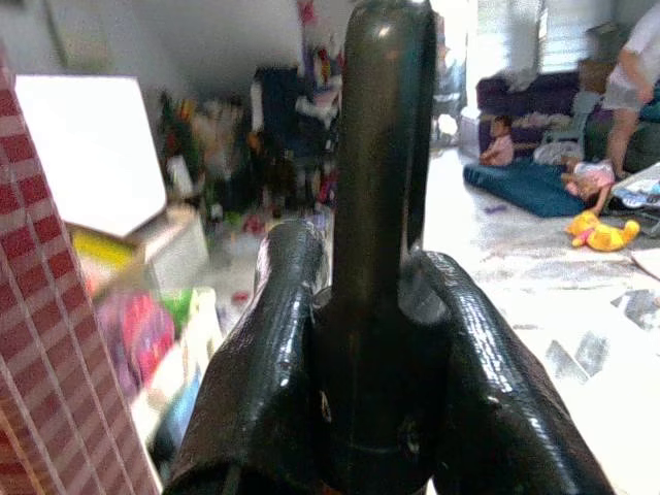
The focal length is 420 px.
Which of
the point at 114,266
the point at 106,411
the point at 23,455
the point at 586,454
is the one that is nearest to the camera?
the point at 586,454

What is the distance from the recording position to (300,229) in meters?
0.097

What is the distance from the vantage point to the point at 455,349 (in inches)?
2.49

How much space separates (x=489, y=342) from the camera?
0.062 metres

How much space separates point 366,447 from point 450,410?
1.4cm

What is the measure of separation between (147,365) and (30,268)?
1.368 feet

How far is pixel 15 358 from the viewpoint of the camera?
0.450 m

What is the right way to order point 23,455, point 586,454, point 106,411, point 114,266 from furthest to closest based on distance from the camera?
point 114,266
point 106,411
point 23,455
point 586,454

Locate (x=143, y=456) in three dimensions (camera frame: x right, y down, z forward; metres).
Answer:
(-0.319, 0.349, 0.705)

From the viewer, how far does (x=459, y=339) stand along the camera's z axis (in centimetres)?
6.4

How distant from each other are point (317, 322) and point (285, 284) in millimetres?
12

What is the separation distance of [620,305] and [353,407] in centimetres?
177.8

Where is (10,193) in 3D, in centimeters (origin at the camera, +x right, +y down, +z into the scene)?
(-35.3, -6.1, 45.8)

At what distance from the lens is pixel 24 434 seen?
457 mm

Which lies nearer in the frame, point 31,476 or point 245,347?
point 245,347

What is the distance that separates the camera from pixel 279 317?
0.215 feet

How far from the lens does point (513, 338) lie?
2.51 inches

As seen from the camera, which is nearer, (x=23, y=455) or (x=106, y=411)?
(x=23, y=455)

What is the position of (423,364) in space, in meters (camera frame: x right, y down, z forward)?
(0.013, 0.017, 0.060)

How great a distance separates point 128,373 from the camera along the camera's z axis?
812 mm

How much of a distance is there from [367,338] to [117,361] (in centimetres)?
87.1

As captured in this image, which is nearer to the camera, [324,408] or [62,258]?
[324,408]

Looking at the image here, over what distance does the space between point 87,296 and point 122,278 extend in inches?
16.00
